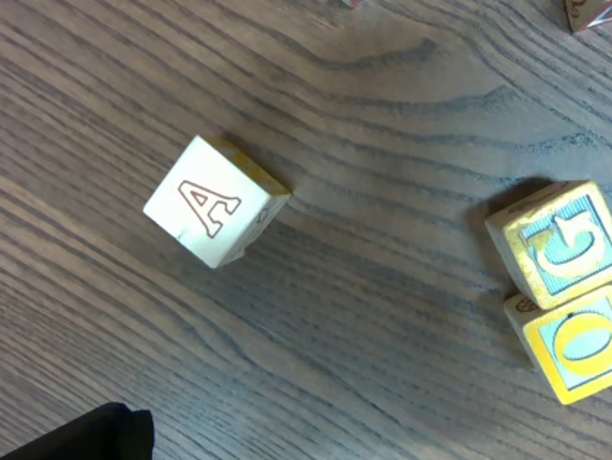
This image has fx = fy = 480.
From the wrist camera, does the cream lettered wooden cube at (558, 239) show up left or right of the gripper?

right

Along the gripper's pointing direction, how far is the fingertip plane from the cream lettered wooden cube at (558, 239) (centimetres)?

5.8

